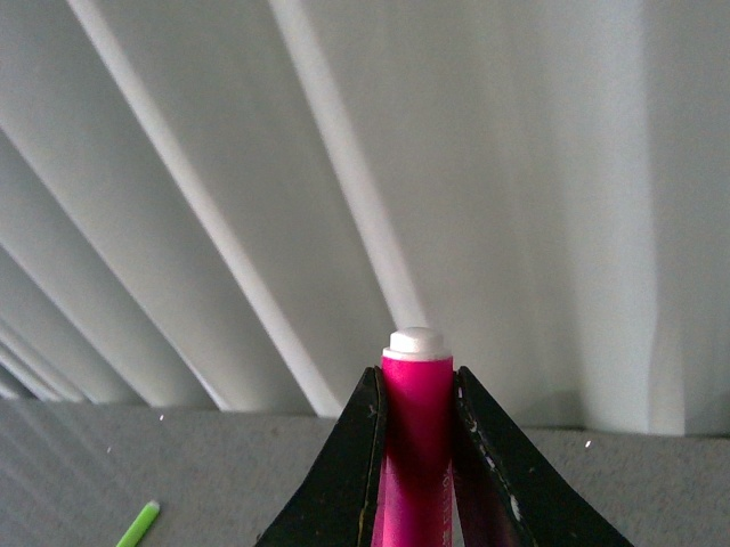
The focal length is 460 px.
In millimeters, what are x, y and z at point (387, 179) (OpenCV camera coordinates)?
(14, -66, 303)

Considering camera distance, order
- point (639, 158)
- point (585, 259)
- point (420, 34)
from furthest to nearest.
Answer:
point (585, 259)
point (420, 34)
point (639, 158)

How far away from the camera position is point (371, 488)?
67 millimetres

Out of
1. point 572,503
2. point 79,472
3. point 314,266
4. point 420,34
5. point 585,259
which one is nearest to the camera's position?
point 572,503

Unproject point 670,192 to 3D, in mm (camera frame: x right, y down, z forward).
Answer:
(175, -50, 259)

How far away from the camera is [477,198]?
33.5 cm

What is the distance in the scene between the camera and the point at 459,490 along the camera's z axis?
0.080 m

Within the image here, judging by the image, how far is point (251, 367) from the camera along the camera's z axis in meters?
0.550

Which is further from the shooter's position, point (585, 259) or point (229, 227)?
point (229, 227)

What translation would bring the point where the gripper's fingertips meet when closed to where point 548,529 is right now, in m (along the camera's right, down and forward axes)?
(0.015, 0.009, -0.044)

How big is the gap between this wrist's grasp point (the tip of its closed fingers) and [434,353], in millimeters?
15

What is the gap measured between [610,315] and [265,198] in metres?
0.285

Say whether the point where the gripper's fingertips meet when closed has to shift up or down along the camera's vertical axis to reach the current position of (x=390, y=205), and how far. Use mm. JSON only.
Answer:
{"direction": "up", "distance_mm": 73}

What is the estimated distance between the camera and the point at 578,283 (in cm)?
34.4

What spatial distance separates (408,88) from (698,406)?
34.6 cm

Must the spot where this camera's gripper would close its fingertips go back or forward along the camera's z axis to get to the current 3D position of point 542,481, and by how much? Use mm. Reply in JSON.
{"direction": "back", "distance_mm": 36}

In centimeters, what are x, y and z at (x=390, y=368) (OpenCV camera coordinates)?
(0.5, 1.8, 9.0)

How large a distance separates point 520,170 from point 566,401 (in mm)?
241

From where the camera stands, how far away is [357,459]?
0.227 feet

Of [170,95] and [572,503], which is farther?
[170,95]

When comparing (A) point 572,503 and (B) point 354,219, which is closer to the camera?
(A) point 572,503

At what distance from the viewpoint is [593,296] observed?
0.336 meters

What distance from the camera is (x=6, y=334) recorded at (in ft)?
2.016

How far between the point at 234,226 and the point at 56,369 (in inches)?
18.41

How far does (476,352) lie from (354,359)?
136 millimetres

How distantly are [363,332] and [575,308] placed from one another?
20.4cm

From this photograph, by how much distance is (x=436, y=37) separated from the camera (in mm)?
274
